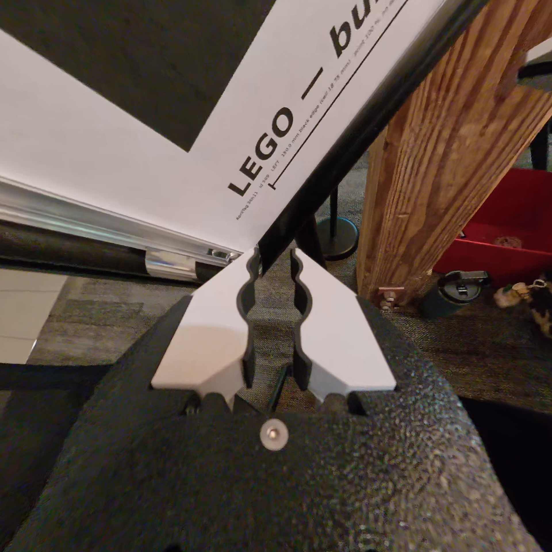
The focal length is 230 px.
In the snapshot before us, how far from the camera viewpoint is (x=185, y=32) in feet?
0.240

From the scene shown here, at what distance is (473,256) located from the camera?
0.760m

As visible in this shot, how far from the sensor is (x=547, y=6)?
0.197 metres

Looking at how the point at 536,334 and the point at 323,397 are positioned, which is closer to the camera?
the point at 323,397

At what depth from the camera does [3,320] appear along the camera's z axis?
1.579 metres

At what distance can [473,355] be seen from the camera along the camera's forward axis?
33.00 inches

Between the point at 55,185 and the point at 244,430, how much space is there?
0.106m

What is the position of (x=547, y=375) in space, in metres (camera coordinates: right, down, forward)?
(0.890, 0.326, 0.759)

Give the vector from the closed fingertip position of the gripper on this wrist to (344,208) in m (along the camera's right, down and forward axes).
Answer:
(0.354, -0.332, 1.042)

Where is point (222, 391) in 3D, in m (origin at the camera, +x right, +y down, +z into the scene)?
(-0.016, 0.034, 0.068)

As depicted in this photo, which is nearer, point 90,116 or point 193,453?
point 193,453

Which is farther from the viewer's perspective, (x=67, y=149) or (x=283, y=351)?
(x=283, y=351)

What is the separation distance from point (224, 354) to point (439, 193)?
1.532 feet

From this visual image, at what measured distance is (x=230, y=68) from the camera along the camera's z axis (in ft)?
0.276

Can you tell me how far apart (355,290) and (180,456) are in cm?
105.7

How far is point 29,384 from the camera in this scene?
1.035 ft

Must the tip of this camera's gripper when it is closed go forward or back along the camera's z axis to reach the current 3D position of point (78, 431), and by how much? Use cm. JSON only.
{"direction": "back", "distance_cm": 9.9}

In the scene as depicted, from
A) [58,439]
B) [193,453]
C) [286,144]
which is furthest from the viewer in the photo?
[58,439]

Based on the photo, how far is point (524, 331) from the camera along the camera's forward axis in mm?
826

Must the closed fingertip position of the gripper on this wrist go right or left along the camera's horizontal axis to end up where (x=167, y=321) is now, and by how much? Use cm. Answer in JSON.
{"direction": "left", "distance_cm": 3.9}

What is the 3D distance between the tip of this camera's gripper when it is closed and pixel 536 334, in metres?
1.149

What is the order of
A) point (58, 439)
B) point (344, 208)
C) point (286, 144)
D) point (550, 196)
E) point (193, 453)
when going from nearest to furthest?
point (193, 453), point (286, 144), point (58, 439), point (550, 196), point (344, 208)

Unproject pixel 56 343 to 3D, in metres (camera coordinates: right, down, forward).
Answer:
(-1.304, 0.402, 1.373)

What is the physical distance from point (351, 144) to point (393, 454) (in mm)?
135

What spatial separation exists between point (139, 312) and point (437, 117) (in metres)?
1.462

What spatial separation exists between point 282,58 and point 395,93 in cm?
6.4

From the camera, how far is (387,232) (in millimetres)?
508
